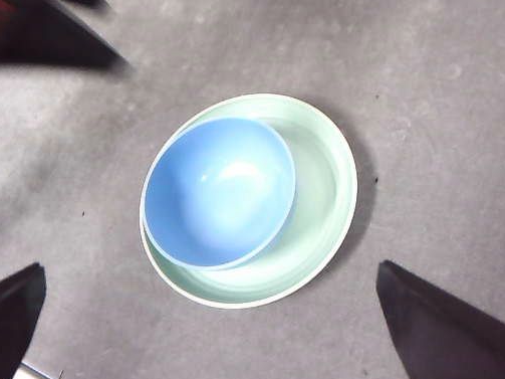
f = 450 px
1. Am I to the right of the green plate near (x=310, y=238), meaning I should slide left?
No
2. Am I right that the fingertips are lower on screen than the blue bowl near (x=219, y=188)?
Yes
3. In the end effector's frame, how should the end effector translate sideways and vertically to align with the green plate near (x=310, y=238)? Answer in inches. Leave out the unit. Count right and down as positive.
[3.2, 4.6]
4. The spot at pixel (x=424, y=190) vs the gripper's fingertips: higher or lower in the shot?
Higher
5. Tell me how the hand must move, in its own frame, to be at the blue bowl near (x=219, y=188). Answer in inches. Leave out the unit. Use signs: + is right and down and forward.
[0.3, 3.9, 11.2]
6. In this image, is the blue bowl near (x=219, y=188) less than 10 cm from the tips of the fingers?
No
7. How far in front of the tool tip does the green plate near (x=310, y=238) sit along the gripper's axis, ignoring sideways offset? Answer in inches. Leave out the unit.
8.7
